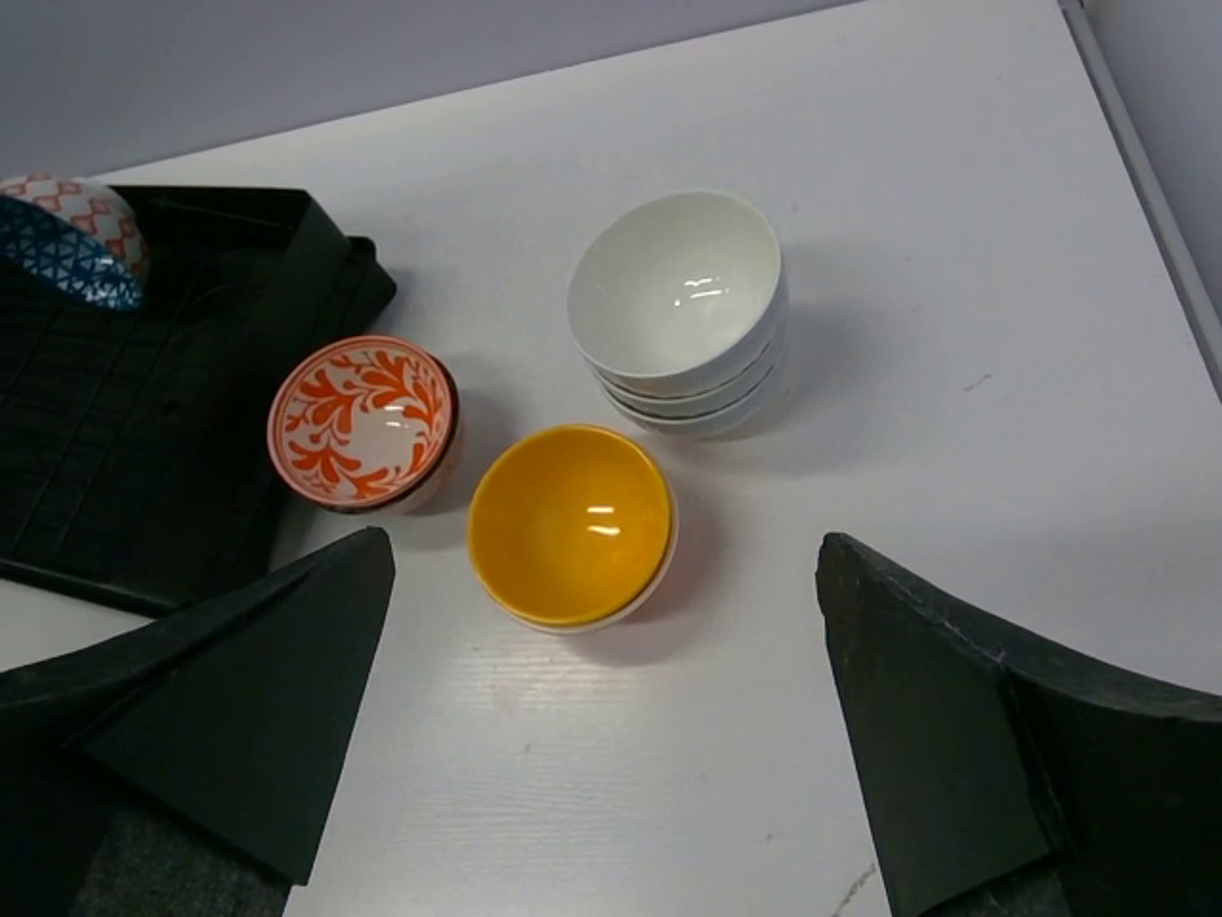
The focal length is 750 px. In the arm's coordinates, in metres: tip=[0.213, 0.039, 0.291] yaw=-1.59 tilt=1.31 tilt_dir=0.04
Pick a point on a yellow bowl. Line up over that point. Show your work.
Yellow bowl: pixel (569, 522)
Spot straight below the gripper: (751, 705)
Gap right in the picture ≈ -0.095 m
Gap up in the picture ≈ 0.100 m
Picture right, in the arm's axes = (cos(yaw), sin(yaw)) = (cos(-1.59), sin(-1.59)) = (-0.019, -1.000)
Picture up, in the arm's axes = (-sin(yaw), cos(yaw)) = (1.000, -0.019)
Move = gap right × picture right + gap up × picture up = -0.095 × (-0.019, -1.000) + 0.100 × (1.000, -0.019) = (0.102, 0.093) m
New position = tip + move = (0.213, 0.039) + (0.102, 0.093) = (0.315, 0.132) m
Length of the move = √(0.102² + 0.093²) = 0.138 m
Lined up already (within 0.02 m)? 0.138 ≥ 0.02, so no
